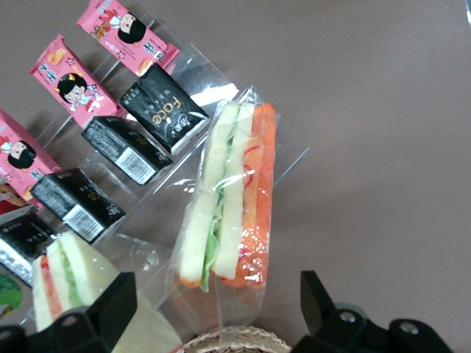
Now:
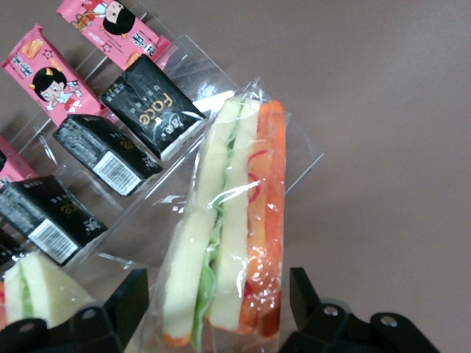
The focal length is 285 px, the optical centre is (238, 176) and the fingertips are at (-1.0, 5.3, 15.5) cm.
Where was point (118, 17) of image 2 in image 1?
[131, 27]
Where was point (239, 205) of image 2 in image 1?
[236, 189]
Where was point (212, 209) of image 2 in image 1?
[215, 192]
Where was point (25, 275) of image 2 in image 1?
[64, 249]
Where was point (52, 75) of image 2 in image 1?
[74, 80]
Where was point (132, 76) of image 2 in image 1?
[145, 82]
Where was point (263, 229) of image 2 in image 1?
[255, 207]
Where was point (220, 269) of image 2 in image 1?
[222, 236]
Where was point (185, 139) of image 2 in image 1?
[192, 135]
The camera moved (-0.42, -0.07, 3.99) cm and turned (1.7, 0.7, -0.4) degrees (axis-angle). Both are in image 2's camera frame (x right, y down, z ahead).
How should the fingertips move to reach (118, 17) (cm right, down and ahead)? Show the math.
Same point in image 1: (131, 27)
Lens distortion: small
Corrected for the turn = (131, 27) rotated by (-1.7, -0.7, 0.4) degrees = (130, 36)
Parallax in y = 36 - 17 = 19 px
Pixels from centre = 36 - 176 = -140 px
Depth = (focal length * move down - pixels from centre * move ahead) / parallax = (285 * (-0.07) - (-140) * 3.99) / 19 = (-19.95 - (-558.6)) / 19 = 538.65 / 19 = 28.3 cm
Right of the camera ~ -12.1 cm
Down from the camera ~ -16.1 cm
Offset = (right, down, depth) - fingertips = (-12.1, -16.1, 28.3) - (-1.0, 5.3, 15.5) = (-11.1, -21.4, 12.8) cm
Would the fingertips close on that exact spot? no
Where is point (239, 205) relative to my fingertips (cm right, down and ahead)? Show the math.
Same point in image 1: (236, 189)
Lens distortion: small
Corrected for the turn = (236, 189) rotated by (-1.7, -0.7, 0.4) degrees = (232, 197)
Parallax in y = 197 - 205 = -8 px, too small to triangulate
Estimated depth ~ 13.9 cm
Right of the camera = (x - centre x) * depth / focal length = (239 - 238) * 13.9 / 285 = 0.0 cm
Down from the camera = (y - centre y) * depth / focal length = (205 - 176) * 13.9 / 285 = 1.4 cm
Offset = (right, down, depth) - fingertips = (0.0, 1.4, 13.9) - (-1.0, 5.3, 15.5) = (1.0, -3.9, -1.6) cm
Would the fingertips close on that exact spot? no
